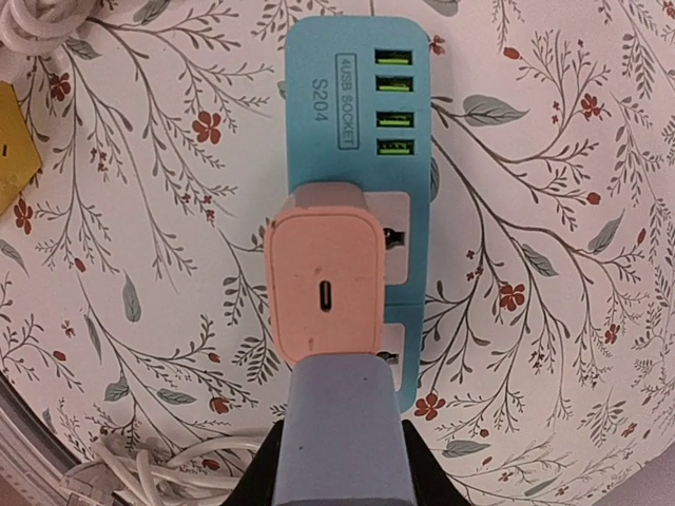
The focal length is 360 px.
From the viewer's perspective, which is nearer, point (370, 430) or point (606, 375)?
point (370, 430)

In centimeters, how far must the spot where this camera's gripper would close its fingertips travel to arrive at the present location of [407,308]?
5.5

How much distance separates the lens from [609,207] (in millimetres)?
155

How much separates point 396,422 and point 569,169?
0.491 feet

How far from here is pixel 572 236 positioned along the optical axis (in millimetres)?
159

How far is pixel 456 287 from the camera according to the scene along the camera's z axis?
0.164 m

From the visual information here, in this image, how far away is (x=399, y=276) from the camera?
12.8 cm

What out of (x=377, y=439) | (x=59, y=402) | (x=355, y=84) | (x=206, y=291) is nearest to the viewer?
(x=377, y=439)

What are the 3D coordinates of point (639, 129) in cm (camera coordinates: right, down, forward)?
(16.7, -6.8, 14.3)

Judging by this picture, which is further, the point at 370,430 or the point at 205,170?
the point at 205,170

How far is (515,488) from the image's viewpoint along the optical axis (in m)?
0.216

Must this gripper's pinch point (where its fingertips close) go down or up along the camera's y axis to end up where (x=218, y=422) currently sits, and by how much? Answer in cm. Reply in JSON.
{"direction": "down", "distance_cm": 4.5}

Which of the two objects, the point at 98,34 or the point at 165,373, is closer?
the point at 98,34

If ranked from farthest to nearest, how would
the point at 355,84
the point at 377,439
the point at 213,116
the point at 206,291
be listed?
the point at 206,291 → the point at 213,116 → the point at 355,84 → the point at 377,439

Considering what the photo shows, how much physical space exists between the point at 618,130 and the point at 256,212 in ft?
0.621

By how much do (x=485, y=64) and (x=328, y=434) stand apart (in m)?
0.153

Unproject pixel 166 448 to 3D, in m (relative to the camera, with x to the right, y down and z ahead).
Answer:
(-0.112, 0.127, 0.190)

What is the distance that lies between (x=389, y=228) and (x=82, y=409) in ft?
0.745

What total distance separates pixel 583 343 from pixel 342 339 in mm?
176

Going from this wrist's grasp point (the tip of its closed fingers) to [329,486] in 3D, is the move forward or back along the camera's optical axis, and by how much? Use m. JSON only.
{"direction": "back", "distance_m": 0.040}

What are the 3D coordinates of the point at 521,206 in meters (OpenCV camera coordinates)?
(0.086, -0.021, 0.154)

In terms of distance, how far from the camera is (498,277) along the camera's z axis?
0.537 feet

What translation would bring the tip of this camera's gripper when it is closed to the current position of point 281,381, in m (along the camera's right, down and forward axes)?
(-0.031, 0.014, 0.082)

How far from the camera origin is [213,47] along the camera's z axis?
130 millimetres

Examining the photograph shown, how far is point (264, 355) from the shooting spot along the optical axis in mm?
171

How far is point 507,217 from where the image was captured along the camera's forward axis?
155mm

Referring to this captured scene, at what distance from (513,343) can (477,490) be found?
0.133 meters
